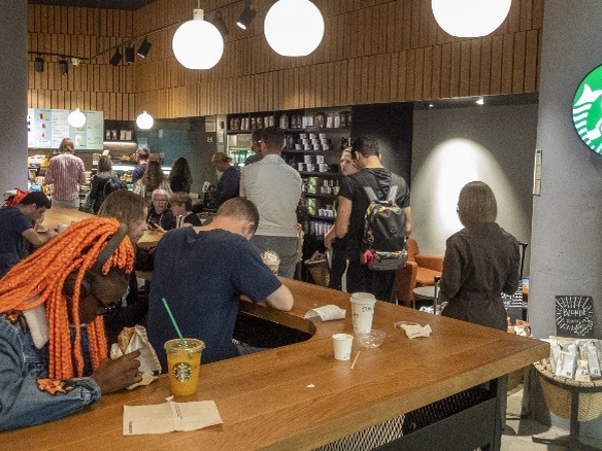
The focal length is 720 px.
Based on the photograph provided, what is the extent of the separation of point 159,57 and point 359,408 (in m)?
13.1

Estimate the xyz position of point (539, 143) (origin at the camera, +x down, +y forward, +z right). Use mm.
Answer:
(-529, 4669, 1541)

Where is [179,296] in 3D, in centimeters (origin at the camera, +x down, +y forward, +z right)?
(29, 292, -49)

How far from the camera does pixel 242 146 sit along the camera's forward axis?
457 inches

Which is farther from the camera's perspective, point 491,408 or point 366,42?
point 366,42

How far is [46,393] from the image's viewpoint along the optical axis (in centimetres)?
181

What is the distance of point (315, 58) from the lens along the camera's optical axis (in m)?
9.51

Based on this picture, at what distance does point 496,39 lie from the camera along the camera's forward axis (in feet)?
22.7

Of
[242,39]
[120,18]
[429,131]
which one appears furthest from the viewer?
[120,18]

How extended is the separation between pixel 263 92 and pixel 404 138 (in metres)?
2.84

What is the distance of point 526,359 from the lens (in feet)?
8.92

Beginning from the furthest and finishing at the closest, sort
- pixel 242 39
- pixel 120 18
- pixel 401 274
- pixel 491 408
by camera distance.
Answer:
pixel 120 18
pixel 242 39
pixel 401 274
pixel 491 408

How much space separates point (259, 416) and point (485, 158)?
628 centimetres

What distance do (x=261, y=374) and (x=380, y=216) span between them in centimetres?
271

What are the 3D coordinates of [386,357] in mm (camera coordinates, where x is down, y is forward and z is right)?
(470, 2564, 302)

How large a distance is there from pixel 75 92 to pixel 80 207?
4114 mm

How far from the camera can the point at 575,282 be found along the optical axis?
4498 millimetres

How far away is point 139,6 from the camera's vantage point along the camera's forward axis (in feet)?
48.9

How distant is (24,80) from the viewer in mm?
9479

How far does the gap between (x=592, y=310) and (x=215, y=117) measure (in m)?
8.83

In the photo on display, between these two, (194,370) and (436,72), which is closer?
(194,370)

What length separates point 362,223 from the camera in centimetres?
506

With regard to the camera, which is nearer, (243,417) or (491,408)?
(243,417)
